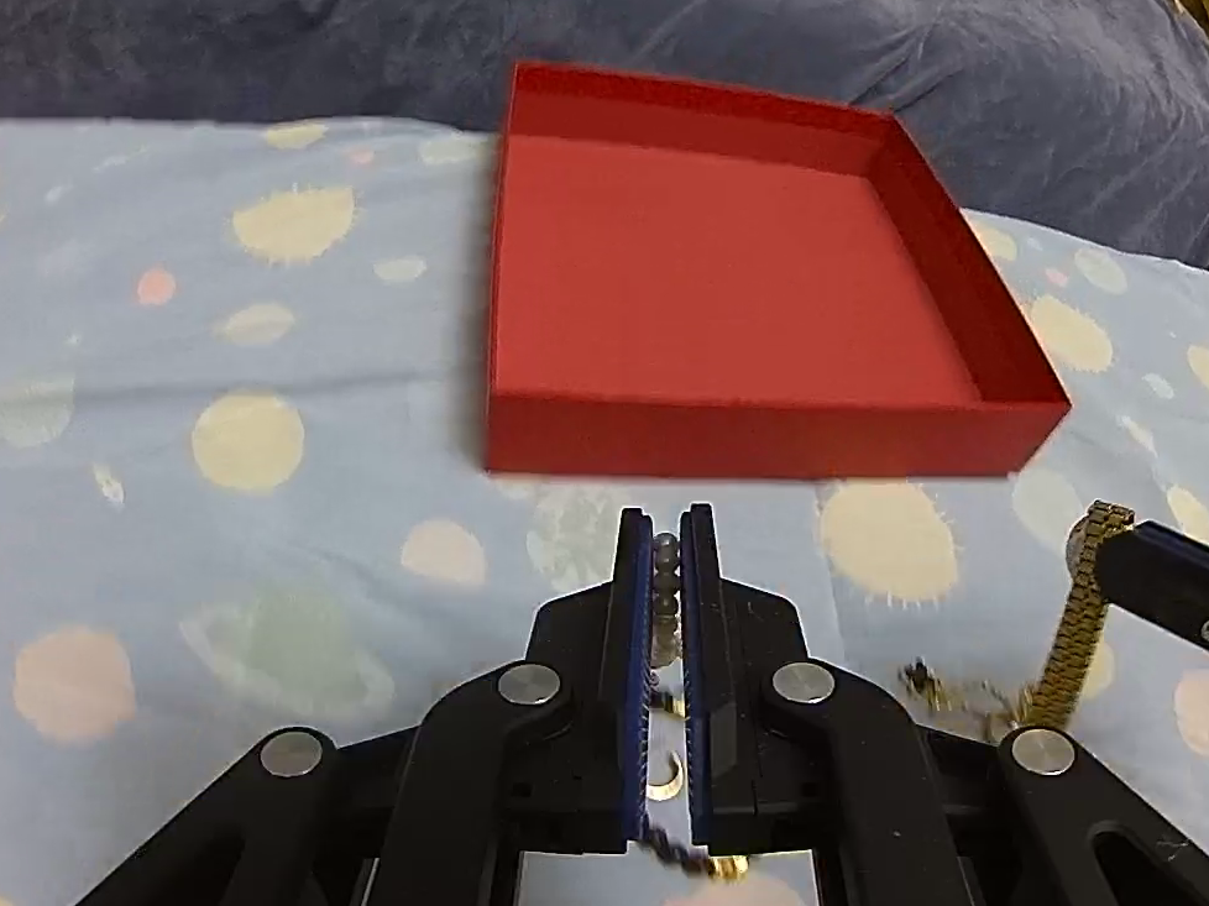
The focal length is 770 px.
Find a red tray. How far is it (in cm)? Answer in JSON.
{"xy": [733, 281], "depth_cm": 38.4}
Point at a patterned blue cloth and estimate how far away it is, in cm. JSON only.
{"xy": [136, 487], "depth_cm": 22.4}
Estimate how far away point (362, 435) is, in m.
0.270
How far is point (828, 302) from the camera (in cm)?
39.0
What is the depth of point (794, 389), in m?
0.341
